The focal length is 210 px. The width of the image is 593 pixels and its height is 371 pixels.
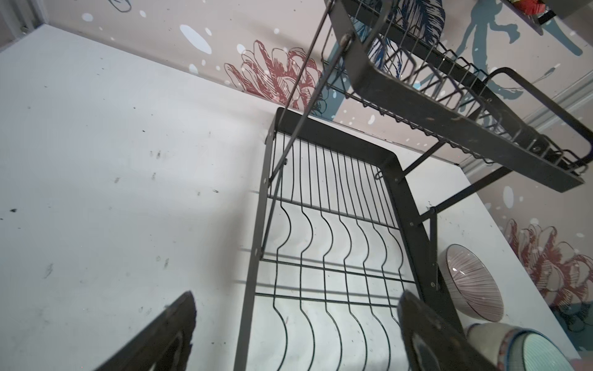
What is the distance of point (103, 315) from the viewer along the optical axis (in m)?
0.201

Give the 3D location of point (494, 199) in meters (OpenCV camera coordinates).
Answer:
(0.663, 0.059, 0.693)

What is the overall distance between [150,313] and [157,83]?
36.3 cm

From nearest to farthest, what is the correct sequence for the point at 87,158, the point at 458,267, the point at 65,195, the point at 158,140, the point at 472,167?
the point at 65,195 < the point at 87,158 < the point at 158,140 < the point at 458,267 < the point at 472,167

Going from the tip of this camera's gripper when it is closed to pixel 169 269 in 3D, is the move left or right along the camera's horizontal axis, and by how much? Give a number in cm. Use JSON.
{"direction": "left", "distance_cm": 14.5}

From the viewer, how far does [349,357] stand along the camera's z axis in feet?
0.839

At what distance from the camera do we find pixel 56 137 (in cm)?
27.0

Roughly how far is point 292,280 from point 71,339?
0.218 m

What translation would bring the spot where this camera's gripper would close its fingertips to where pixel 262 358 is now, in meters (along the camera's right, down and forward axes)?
(-0.035, 0.130, 0.133)

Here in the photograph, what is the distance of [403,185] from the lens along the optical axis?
16.23 inches

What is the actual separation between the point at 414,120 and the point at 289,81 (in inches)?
16.73

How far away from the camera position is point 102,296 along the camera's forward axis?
0.207 m

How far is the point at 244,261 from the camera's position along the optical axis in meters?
0.277

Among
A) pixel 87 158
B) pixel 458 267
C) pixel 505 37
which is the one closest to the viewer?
pixel 87 158

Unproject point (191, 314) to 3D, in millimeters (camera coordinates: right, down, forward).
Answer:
(-46, 54, 91)

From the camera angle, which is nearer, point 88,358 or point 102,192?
point 88,358

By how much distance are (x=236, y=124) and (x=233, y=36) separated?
181 millimetres

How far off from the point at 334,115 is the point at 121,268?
54.0 cm

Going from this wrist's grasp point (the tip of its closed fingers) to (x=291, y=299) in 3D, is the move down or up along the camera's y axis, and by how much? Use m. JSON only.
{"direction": "down", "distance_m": 0.092}

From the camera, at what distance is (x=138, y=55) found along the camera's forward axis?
44.3cm

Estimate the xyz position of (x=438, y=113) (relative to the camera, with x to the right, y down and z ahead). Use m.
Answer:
(0.097, -0.043, 0.142)

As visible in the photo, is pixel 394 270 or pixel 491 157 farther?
pixel 394 270

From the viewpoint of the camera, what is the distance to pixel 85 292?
204mm

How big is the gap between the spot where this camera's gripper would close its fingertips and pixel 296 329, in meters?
0.196

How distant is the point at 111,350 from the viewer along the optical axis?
191mm

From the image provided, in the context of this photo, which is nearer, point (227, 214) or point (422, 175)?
point (227, 214)

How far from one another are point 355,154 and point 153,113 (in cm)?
38.8
